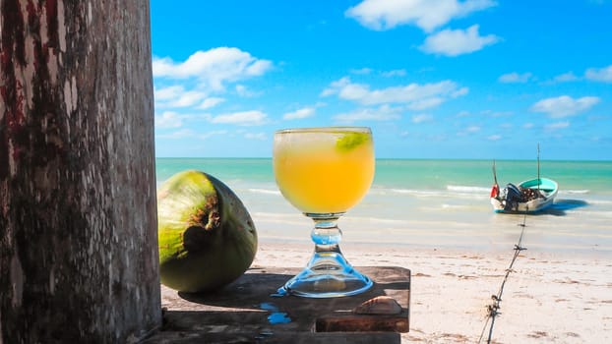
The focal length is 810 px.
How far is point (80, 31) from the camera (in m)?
0.81
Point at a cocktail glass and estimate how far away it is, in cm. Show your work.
Pixel: (324, 200)
Endpoints: (324, 129), (328, 296)
Span in pixels = sqrt((328 - 324)^2 + (296 - 129)^2) = 167 px
Physical span: about 18.4 cm
Distance = focal length * physical span / span in pixels = 810 * 18.4 / 167 = 89.2 cm
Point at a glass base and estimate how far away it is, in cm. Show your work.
Pixel: (327, 277)
Endpoints: (278, 289), (369, 278)
Span in pixels = sqrt((369 - 278)^2 + (289 - 278)^2) = 92 px
Physical span: about 10.0 cm
Distance = focal length * physical span / span in pixels = 810 * 10.0 / 92 = 88.0 cm
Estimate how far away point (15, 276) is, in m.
0.81
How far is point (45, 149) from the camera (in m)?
0.81
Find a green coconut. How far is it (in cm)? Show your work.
Pixel: (202, 233)
Endpoints: (191, 170), (213, 289)
Span in pixels = sqrt((213 - 191)^2 + (289 - 170)^2) = 121 px
Physical span: about 13.2 cm
Distance = focal length * physical span / span in pixels = 810 * 13.2 / 121 = 88.4 cm
